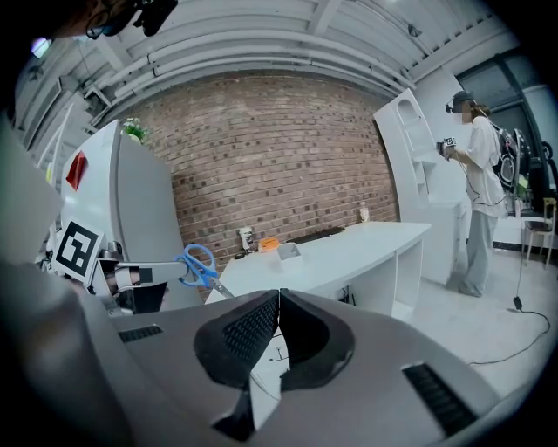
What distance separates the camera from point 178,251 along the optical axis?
28.11 inches

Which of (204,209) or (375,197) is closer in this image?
(204,209)

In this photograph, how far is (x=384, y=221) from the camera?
119.8 cm

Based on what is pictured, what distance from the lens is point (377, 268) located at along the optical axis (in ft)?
2.168

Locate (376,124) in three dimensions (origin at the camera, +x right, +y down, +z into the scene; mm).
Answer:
(1161, -1202, 1144)

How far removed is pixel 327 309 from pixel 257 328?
0.047 m

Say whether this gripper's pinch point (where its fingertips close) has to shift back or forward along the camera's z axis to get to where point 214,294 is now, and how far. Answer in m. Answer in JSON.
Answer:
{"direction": "forward", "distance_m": 0.318}

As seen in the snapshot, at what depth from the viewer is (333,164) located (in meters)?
1.048

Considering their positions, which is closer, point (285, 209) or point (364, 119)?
point (285, 209)

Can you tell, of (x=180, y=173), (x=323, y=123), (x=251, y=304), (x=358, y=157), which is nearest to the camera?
(x=251, y=304)

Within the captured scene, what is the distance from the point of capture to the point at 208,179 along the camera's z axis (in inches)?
34.23

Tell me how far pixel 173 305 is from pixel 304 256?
731mm

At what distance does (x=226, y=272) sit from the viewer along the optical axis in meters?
0.632

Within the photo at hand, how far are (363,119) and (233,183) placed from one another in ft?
5.162

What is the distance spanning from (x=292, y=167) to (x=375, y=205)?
3.030 feet

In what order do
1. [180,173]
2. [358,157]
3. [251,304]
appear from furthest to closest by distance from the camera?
[358,157], [180,173], [251,304]

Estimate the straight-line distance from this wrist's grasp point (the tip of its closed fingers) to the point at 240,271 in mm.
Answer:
581

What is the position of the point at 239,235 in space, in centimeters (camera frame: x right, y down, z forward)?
(-29.4, 8.0, 93.2)

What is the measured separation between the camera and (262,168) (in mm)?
940

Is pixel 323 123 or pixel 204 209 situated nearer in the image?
pixel 204 209

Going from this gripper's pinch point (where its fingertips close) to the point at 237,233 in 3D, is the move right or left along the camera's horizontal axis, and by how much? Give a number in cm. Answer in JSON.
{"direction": "left", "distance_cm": 29.9}

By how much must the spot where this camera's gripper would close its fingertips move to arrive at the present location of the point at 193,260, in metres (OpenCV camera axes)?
(-0.139, 0.009, 0.091)

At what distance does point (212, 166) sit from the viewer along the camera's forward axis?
0.868 m

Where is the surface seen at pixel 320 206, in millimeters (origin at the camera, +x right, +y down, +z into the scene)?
(331, -145, 1039)

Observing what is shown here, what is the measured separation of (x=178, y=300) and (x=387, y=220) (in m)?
1.910

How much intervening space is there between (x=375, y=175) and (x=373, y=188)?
0.152 m

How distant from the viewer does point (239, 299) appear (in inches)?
3.17
